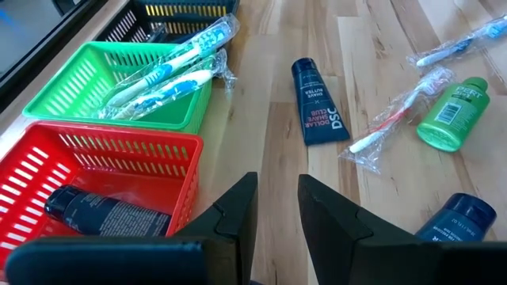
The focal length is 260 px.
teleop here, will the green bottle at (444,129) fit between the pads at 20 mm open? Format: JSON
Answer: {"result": false}
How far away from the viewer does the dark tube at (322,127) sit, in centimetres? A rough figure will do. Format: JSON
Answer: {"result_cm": 26}
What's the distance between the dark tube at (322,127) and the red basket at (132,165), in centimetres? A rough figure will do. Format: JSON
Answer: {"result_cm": 18}
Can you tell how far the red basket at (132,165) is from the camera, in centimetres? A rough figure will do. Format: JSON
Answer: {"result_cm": 23}
